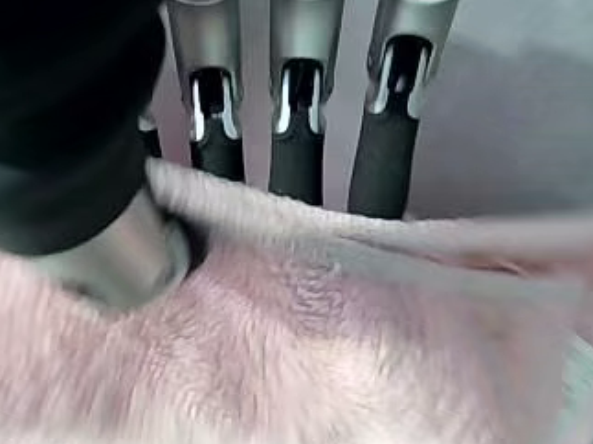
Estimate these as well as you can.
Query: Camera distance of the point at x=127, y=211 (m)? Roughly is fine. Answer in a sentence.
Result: The point at x=127, y=211 appears at a camera distance of 0.07 m.
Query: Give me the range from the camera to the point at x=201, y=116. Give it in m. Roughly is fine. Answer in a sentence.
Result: The distance between the lens and the point at x=201, y=116 is 0.12 m.
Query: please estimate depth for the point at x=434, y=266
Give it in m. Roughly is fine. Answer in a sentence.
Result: The camera is separated from the point at x=434, y=266 by 0.13 m.
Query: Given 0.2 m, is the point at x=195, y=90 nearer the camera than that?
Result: Yes
